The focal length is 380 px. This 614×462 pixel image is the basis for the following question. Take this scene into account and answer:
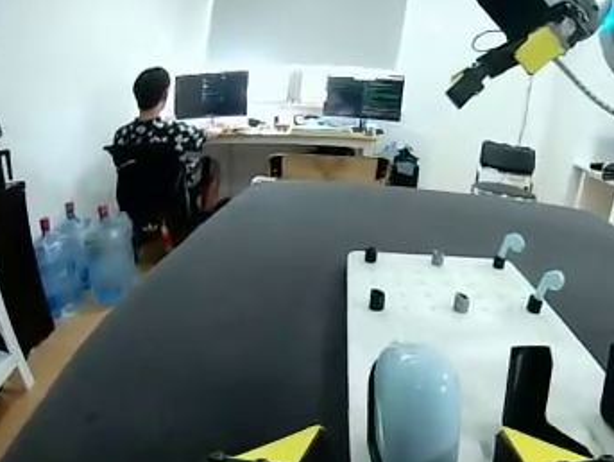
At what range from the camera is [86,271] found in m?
1.702

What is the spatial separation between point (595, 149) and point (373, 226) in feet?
9.556

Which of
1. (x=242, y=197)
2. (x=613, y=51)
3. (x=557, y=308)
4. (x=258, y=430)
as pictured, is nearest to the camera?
(x=258, y=430)

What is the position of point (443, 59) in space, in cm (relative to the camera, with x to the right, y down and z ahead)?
(92.2, -132.0, 250.3)

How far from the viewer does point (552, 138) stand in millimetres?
2403

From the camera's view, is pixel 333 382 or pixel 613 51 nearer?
pixel 333 382

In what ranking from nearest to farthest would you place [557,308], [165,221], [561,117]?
[557,308] < [165,221] < [561,117]

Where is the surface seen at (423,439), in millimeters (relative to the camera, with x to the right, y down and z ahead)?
(30, 58, 89)

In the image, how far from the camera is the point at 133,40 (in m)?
2.197

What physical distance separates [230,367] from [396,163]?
7.955ft

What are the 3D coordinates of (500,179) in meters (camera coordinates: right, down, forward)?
(1.100, -0.329, 1.983)

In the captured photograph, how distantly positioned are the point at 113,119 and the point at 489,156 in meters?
2.357

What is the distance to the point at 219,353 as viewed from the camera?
0.722 feet

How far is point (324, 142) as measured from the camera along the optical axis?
86.60 inches

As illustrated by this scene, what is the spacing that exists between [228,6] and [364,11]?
1.048 meters

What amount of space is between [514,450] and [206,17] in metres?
3.223

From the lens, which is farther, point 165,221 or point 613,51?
point 165,221

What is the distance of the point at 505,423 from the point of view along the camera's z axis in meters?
0.133

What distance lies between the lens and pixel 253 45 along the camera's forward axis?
8.665 ft

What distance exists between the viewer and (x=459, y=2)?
2347mm

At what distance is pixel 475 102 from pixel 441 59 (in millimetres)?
425

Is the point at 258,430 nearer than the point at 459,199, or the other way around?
the point at 258,430

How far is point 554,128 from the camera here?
237.8cm
